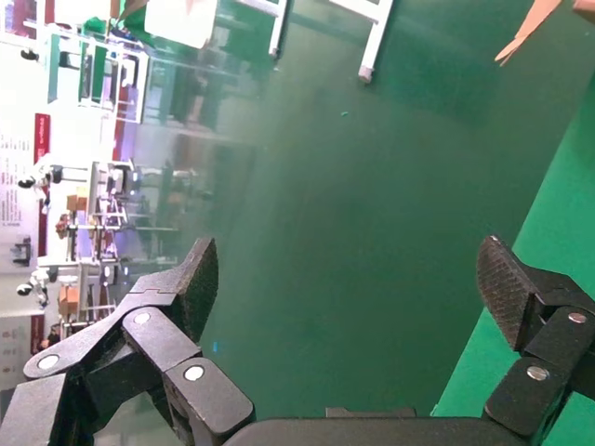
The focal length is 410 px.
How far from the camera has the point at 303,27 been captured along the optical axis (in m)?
1.83

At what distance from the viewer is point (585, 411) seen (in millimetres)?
291

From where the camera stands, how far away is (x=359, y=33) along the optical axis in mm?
1515

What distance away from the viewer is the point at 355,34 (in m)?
1.53

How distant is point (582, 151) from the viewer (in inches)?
11.32

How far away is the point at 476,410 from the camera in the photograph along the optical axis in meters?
0.38

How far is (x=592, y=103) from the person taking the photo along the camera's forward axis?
28.2 centimetres

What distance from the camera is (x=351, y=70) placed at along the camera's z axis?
154.8 centimetres

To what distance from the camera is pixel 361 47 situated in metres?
1.50
